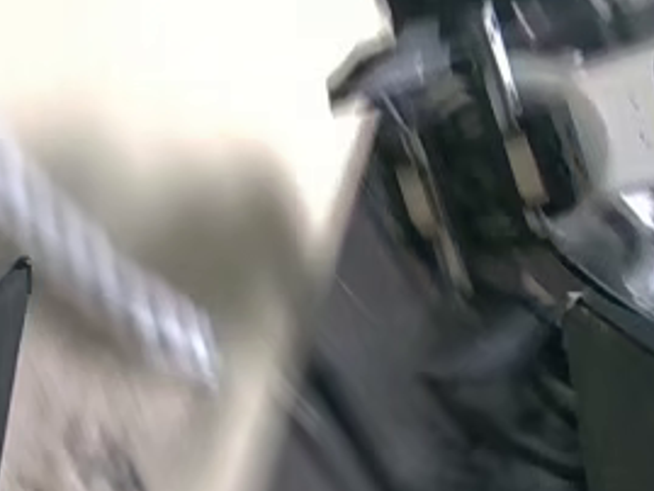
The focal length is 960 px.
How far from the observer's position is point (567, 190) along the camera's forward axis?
341 millimetres

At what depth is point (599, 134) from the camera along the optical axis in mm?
345

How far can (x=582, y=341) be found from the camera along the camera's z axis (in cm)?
12.3

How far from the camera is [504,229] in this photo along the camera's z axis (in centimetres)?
34.6

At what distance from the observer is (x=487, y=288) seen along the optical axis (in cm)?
35.5

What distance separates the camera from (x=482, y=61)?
13.35 inches

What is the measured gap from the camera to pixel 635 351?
10.6 centimetres
